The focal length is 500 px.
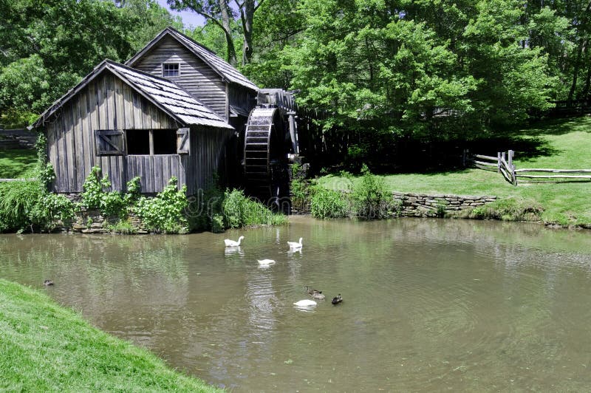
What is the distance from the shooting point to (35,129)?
15742 millimetres

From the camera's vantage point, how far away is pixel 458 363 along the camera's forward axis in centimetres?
677

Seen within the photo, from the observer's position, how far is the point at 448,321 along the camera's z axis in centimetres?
830

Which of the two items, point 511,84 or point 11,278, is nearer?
point 11,278

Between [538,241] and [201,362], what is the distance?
11345mm

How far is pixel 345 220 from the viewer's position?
1794 cm

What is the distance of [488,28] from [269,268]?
647 inches

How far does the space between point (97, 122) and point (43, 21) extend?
43.2ft

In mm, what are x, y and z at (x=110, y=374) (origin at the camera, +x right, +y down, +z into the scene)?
(-1910, 1841, 5203)

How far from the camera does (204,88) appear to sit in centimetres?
1905

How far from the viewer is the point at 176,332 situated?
7.81 meters

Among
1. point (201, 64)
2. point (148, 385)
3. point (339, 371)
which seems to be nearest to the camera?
point (148, 385)

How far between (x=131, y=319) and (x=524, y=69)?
831 inches

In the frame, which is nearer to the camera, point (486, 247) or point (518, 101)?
point (486, 247)

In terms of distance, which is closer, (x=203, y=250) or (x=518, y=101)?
(x=203, y=250)

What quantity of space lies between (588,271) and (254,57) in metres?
30.9

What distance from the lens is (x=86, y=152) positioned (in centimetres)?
1552

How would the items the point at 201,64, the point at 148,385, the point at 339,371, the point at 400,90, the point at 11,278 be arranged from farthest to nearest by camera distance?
1. the point at 400,90
2. the point at 201,64
3. the point at 11,278
4. the point at 339,371
5. the point at 148,385

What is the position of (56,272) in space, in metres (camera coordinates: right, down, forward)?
(-5.29, 1.68, 11.16)

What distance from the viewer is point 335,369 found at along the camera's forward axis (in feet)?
21.6

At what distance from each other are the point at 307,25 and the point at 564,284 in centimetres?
1995

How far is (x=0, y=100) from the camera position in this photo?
26109mm

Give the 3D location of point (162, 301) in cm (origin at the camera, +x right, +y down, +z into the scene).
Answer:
(-244, 193, 923)
